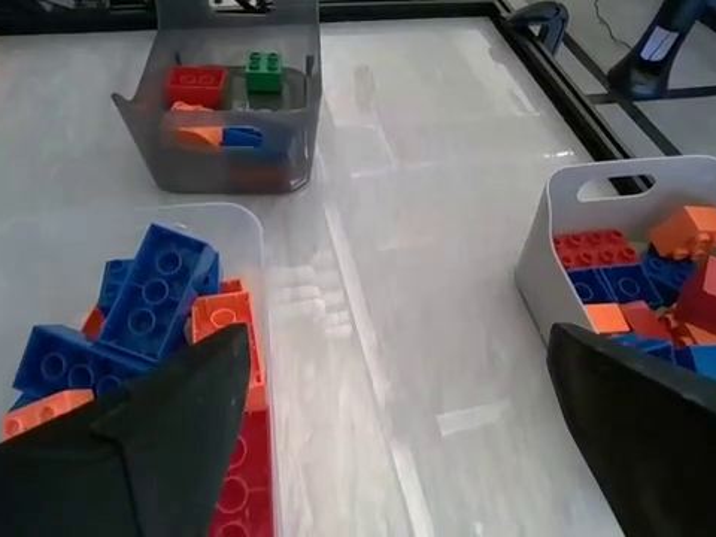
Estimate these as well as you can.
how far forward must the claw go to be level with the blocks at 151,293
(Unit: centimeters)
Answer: I'd say 12.9 centimeters.
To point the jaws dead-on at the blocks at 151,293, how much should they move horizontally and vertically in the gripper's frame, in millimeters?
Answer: The gripper should go 112 millimeters left and 41 millimeters down.
